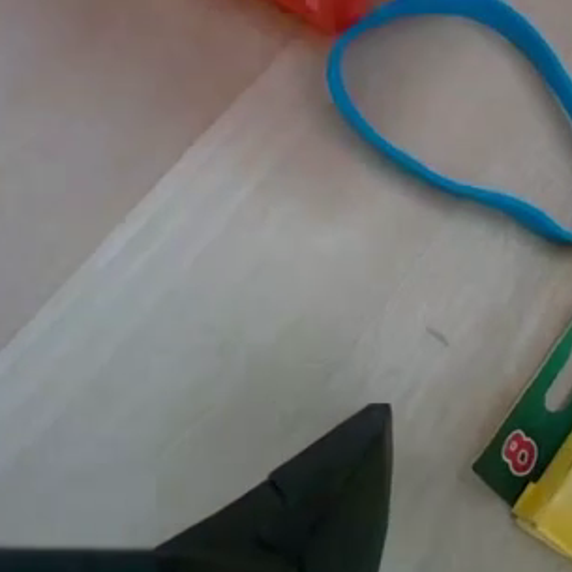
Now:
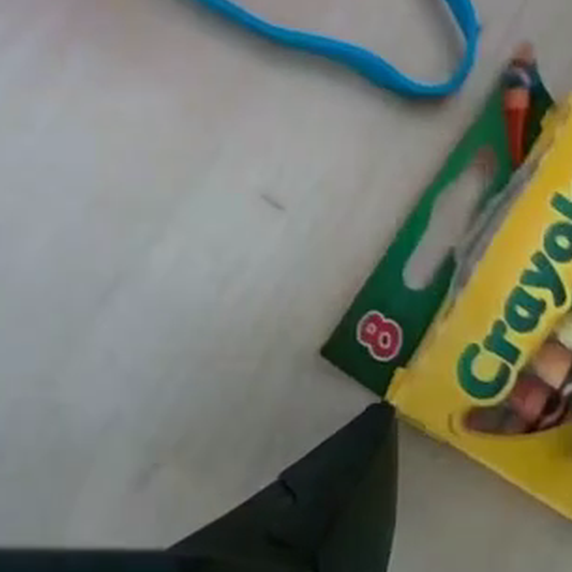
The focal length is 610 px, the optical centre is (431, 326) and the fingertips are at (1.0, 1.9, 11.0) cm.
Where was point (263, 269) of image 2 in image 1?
[428, 393]
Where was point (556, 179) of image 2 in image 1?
out of view
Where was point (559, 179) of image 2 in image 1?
out of view
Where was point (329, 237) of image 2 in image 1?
[484, 365]
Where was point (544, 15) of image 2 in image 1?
out of view
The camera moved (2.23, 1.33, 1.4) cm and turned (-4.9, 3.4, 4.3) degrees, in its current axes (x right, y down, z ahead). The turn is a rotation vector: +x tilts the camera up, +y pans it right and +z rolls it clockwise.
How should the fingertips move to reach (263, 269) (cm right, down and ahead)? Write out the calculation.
Same point in image 1: (428, 393)
Lens distortion: small
Without the rotation = (428, 393) rotated by (4.9, -3.4, -4.3) degrees = (395, 342)
Parallax in x = 395 - 263 = 132 px
Pixels from centre = 395 - 431 = -36 px
Depth = (focal length * move right - pixels from centre * move ahead) / parallax = (610 * 2.23 - (-36) * 1.4) / 132 = (1360.3 - (-50.4)) / 132 = 1410.7 / 132 = 10.7 cm
Right of the camera = (x - centre x) * depth / focal length = (263 - 431) * 10.7 / 610 = -2.9 cm
Down from the camera = (y - centre y) * depth / focal length = (269 - 326) * 10.7 / 610 = -1.0 cm
Offset = (right, down, depth) - fingertips = (-2.9, -1.0, 10.7) - (1.0, 1.9, 11.0) = (-3.9, -2.9, -0.3) cm
If I closed now, would that point be between the fingertips? no
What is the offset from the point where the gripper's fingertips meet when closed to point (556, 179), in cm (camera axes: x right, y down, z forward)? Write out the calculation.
Same point in image 1: out of view, so can't triangulate
Depth ~ 11.3 cm
Right of the camera = (x - centre x) * depth / focal length = (556 - 431) * 11.3 / 610 = 2.3 cm
Down from the camera = (y - centre y) * depth / focal length = (179 - 326) * 11.3 / 610 = -2.7 cm
Offset = (right, down, depth) - fingertips = (2.3, -2.7, 11.3) - (1.0, 1.9, 11.0) = (1.3, -4.6, 0.3) cm
If I closed now, would that point be between the fingertips? no
